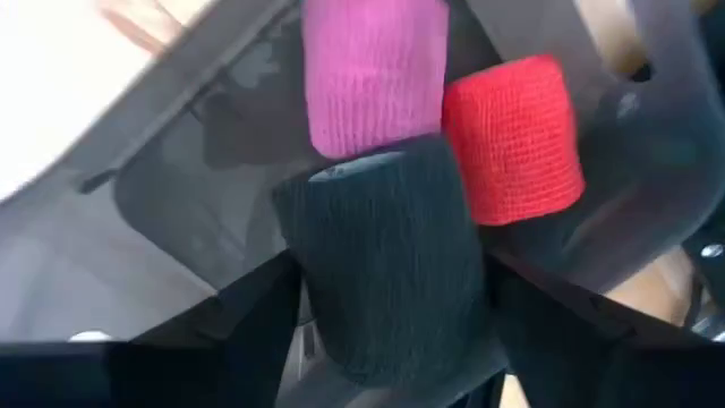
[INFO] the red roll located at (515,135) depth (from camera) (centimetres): 10.8
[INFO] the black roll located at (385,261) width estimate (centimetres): 4.5
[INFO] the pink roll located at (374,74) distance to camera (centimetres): 9.6
